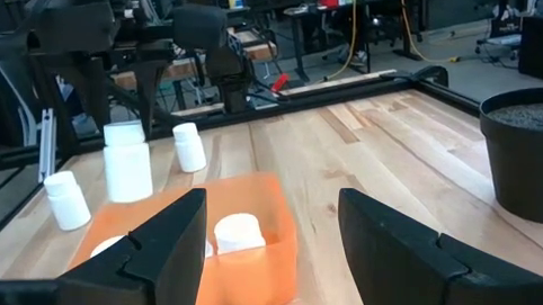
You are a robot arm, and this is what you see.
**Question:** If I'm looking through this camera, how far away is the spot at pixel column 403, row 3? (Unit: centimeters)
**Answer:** approx. 375.3 cm

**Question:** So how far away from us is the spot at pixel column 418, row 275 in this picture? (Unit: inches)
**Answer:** approx. 2.8 in

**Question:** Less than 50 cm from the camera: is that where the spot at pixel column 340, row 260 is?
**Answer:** yes

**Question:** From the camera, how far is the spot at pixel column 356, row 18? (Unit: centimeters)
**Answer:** approx. 365.7 cm

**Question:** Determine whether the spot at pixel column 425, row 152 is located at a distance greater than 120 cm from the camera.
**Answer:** no

